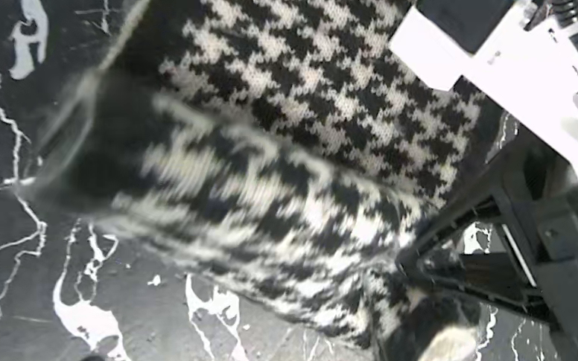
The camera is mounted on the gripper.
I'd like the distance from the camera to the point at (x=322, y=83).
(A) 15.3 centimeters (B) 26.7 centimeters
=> (B) 26.7 centimeters
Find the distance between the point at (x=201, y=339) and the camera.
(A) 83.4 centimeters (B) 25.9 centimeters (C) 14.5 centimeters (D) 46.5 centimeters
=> (B) 25.9 centimeters
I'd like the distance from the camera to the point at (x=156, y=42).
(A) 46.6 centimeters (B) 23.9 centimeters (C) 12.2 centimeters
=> (B) 23.9 centimeters
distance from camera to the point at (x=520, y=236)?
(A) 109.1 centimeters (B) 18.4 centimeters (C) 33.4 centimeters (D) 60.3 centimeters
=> (B) 18.4 centimeters
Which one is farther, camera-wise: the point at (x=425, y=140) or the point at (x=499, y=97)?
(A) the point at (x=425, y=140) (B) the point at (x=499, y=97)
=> (A) the point at (x=425, y=140)
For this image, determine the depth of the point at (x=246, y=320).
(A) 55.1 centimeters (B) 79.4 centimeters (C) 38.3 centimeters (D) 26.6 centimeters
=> (D) 26.6 centimeters
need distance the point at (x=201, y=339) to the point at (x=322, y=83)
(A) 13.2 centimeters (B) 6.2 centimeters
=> (A) 13.2 centimeters
